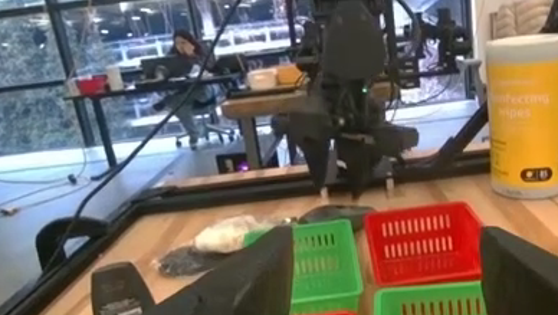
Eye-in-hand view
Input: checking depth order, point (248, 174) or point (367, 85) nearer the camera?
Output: point (367, 85)
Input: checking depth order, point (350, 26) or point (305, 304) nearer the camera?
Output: point (305, 304)
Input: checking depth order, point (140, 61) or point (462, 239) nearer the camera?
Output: point (462, 239)
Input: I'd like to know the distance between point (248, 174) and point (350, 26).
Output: 0.522m
